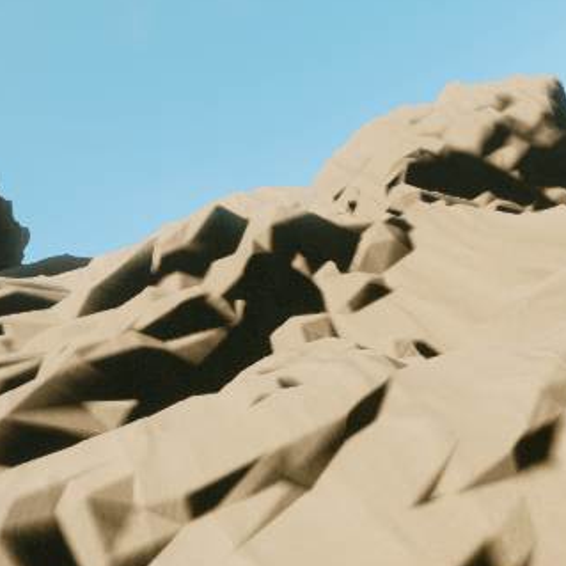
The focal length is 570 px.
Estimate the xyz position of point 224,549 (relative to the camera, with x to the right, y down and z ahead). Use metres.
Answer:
(-0.62, 3.20, 7.94)

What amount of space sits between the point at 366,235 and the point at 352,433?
7.39 metres

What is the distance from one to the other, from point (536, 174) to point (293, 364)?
45.4 ft

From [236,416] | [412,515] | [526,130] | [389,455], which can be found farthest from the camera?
[526,130]

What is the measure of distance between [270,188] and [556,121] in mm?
16532

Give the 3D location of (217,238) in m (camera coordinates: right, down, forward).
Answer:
(-1.66, -1.28, 15.79)

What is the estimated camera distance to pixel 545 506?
21.2 ft

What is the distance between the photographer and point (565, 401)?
6742mm

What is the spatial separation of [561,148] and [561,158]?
0.89 metres

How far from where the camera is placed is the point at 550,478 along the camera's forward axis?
21.3ft

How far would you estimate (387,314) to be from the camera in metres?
13.4

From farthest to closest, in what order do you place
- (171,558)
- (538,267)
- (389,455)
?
1. (538,267)
2. (171,558)
3. (389,455)

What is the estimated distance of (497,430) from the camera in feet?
22.2

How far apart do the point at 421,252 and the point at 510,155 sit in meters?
8.22

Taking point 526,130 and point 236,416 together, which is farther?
point 526,130

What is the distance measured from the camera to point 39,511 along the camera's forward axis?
926cm

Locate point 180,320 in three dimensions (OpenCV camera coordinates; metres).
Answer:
(-2.33, 0.77, 14.65)

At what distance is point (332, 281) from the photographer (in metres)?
14.6

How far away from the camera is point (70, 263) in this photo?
3959cm

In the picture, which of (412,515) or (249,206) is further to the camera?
(249,206)

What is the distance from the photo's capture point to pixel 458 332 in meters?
12.0

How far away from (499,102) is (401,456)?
67.2 feet

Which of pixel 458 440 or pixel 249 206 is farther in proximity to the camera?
pixel 249 206
